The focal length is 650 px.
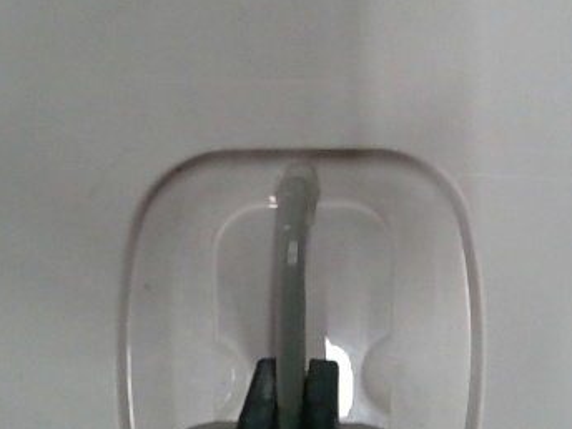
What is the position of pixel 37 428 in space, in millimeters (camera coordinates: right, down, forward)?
(-73, 63, 200)

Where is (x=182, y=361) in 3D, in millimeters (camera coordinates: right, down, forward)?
(-31, 45, 204)

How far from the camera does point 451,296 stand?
0.197 metres

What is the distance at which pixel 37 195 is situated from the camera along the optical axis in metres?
0.193

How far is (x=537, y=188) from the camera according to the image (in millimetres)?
188

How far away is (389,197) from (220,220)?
0.052m

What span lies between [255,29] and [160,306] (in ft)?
0.290

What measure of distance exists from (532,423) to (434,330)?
0.041 metres

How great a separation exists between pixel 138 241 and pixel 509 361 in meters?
0.119

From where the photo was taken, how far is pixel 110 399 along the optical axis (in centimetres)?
20.3

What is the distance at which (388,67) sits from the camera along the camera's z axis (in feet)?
0.610

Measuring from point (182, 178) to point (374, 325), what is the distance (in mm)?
74

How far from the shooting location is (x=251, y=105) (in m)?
0.191

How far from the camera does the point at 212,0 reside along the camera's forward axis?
18.3cm

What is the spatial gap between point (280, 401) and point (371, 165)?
0.260ft

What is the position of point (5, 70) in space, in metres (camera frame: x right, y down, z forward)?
(-0.079, -0.041, 0.185)

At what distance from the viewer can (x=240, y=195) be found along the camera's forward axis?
19.8 cm

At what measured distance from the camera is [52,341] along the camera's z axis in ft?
0.655
